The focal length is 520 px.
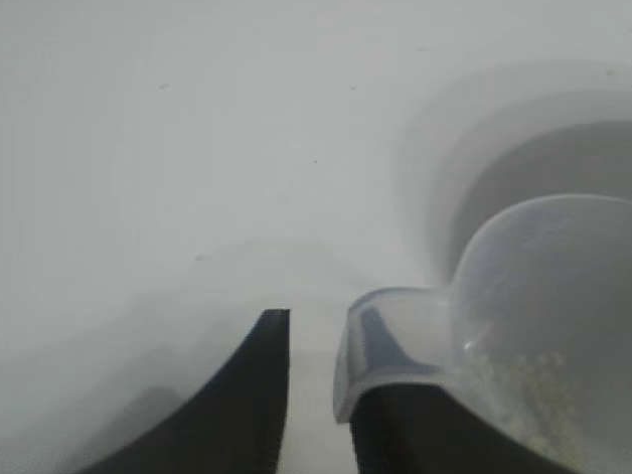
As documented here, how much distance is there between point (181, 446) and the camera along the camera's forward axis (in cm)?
6.9

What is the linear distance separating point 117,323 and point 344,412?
8.3cm

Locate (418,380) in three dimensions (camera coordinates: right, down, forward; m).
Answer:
(0.017, 0.024, 0.089)

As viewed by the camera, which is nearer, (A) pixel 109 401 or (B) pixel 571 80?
(A) pixel 109 401

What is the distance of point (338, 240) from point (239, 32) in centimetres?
14.5

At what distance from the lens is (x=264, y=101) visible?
256mm

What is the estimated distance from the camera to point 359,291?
0.198 meters

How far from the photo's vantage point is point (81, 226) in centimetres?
20.6

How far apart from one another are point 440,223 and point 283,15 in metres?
0.156

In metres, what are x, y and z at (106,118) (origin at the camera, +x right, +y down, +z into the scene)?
(-0.098, -0.056, 0.244)

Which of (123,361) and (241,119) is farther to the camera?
(241,119)

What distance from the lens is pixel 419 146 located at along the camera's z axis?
247 mm

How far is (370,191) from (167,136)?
3.78 inches

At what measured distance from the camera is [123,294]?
7.44 inches

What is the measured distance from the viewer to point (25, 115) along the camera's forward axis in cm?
24.2

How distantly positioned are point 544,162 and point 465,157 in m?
0.036

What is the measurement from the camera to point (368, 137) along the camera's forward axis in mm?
247

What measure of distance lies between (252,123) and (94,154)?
2.80 inches

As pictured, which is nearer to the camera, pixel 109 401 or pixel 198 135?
pixel 109 401

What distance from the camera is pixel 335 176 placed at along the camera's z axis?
0.229 metres

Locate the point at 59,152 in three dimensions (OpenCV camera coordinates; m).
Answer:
(-0.112, -0.037, 0.229)
